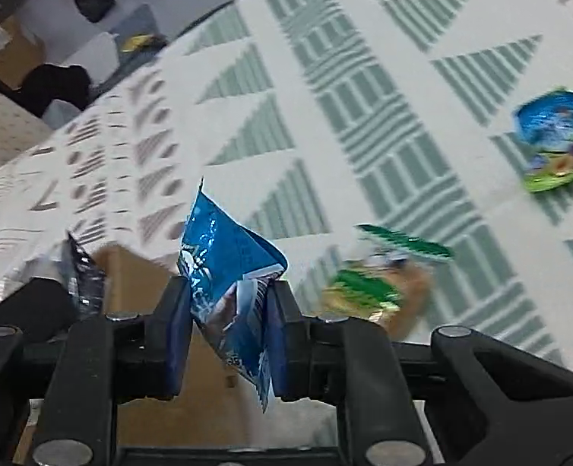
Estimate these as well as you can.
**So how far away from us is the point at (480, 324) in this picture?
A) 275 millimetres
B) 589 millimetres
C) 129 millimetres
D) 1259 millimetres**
A) 275 millimetres

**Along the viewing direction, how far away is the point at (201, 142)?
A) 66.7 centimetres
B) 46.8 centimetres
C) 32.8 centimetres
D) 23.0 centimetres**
B) 46.8 centimetres

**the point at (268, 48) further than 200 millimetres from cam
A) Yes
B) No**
A) Yes

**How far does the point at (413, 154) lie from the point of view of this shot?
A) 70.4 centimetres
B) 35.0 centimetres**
B) 35.0 centimetres

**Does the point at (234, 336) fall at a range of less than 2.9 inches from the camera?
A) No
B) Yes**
A) No

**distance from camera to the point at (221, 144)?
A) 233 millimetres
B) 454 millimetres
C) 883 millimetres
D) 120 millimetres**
B) 454 millimetres

